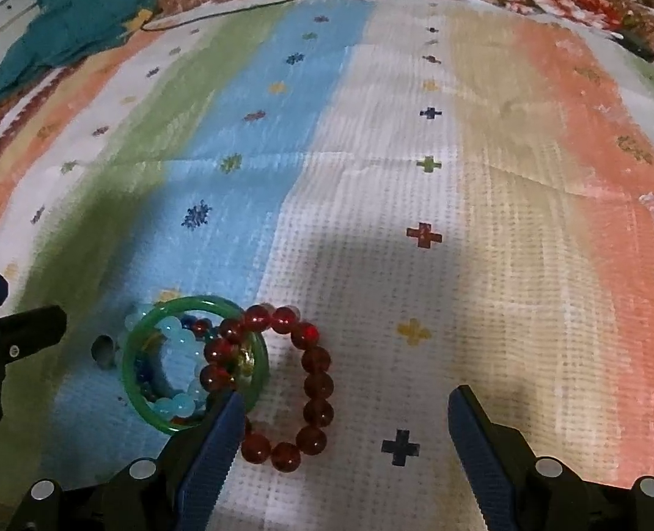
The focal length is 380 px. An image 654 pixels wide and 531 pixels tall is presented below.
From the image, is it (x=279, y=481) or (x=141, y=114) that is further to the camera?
(x=141, y=114)

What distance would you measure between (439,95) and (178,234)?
230mm

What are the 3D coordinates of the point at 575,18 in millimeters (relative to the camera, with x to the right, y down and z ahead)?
(399, -432, 424)

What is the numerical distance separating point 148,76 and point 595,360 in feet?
1.700

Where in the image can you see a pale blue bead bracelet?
(176, 341)

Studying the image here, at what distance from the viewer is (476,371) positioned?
15.9 cm

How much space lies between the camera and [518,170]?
0.225 m

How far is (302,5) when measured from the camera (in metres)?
0.463

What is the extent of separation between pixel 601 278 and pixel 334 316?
156 mm

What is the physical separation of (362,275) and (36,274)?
0.250 meters

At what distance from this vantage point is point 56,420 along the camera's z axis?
165 millimetres

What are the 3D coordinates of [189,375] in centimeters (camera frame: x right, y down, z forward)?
(-7.1, 5.5, 17.8)

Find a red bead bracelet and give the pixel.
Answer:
(316, 386)

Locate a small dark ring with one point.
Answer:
(101,348)

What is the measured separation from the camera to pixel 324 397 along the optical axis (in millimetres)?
161

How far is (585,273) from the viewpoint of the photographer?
178mm

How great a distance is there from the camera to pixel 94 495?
0.063m

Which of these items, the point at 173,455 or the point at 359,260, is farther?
the point at 359,260

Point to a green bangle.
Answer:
(132, 386)

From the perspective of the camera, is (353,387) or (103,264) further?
(103,264)

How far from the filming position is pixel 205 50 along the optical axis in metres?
0.404
